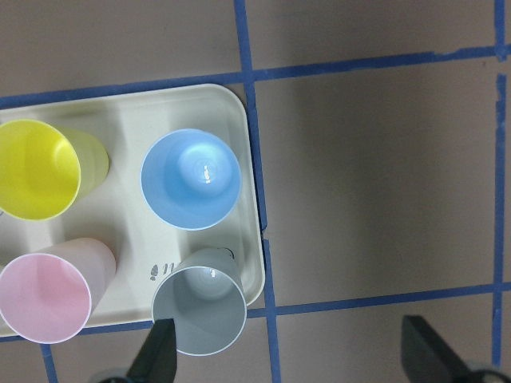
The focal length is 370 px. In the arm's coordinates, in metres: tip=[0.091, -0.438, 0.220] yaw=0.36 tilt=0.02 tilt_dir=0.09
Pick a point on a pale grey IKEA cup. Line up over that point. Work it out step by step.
Pale grey IKEA cup: pixel (201, 295)
Going straight down, the gripper lands at: (267, 225)
Offset right in the picture ~ -0.069 m
Offset up in the picture ~ -0.071 m
Picture right, in the arm's axes = (cos(yaw), sin(yaw)) = (cos(0.36), sin(0.36)) = (0.936, 0.352)
Picture up, in the arm's axes = (-sin(yaw), cos(yaw)) = (-0.352, 0.936)
Move = offset right * picture right + offset up * picture up = -0.069 * (0.936, 0.352) + (-0.071) * (-0.352, 0.936) = (-0.040, -0.091) m
Target = tip + move = (0.091, -0.438) + (-0.040, -0.091) = (0.051, -0.529) m
Length of the move = sqrt((-0.040)**2 + (-0.091)**2) = 0.099 m
Lined up to begin with (within 0.02 m)? 0.099 >= 0.02, so no
